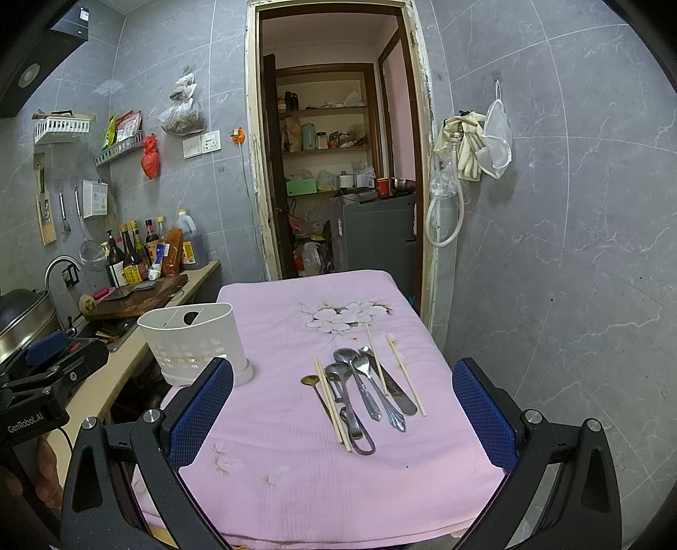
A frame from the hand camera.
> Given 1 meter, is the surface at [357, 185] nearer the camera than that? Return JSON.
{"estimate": false}
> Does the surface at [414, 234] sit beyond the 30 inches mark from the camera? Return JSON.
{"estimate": true}
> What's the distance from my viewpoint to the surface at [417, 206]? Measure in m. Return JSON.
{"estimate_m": 1.158}
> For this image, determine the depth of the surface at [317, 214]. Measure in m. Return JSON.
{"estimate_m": 2.254}
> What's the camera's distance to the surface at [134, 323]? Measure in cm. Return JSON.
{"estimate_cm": 55.9}
